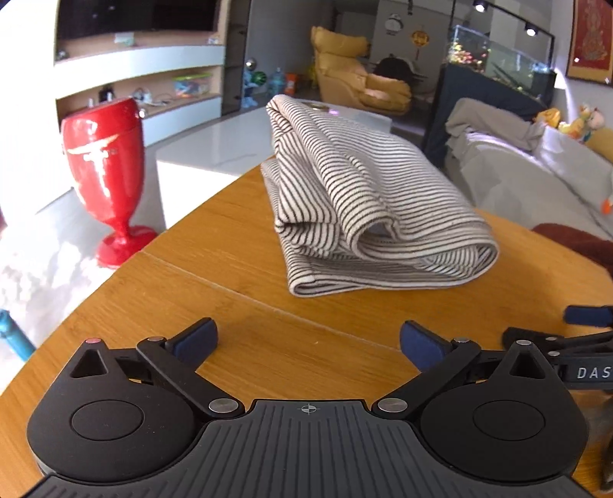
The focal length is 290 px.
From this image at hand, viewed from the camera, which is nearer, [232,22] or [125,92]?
[125,92]

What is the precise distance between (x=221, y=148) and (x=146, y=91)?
72.46 inches

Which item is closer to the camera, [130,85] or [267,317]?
[267,317]

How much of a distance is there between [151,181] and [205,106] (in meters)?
1.225

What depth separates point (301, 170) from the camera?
0.176 metres

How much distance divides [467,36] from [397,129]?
5.126 ft

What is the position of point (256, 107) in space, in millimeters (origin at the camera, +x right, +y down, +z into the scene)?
(-587, -1667, 2956)

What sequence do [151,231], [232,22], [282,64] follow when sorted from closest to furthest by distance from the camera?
[151,231] → [232,22] → [282,64]

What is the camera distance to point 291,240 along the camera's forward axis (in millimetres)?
171

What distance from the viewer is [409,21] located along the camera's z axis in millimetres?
3958

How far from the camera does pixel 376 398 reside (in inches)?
5.40

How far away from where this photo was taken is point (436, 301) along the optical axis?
0.199m

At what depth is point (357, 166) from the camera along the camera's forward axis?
16.8 centimetres

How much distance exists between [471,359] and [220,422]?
76mm

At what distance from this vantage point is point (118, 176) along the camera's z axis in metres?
0.655

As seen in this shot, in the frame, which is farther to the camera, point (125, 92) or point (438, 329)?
point (125, 92)

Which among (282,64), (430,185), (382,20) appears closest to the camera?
(430,185)

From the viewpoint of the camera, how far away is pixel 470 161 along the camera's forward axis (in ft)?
4.013

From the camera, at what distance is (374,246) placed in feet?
0.529

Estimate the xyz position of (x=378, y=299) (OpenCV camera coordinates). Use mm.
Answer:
(49, 32, 195)

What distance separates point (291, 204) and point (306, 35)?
508.9 cm

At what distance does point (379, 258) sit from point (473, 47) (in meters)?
2.431

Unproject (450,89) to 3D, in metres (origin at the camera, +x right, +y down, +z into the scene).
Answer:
(1.084, -1.249, 1.721)
